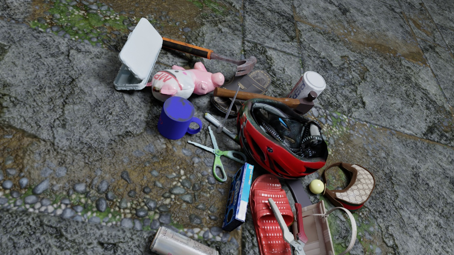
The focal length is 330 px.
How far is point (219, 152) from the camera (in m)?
0.866
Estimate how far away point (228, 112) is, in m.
0.848
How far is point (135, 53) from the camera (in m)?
0.835
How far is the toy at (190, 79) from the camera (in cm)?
91.8
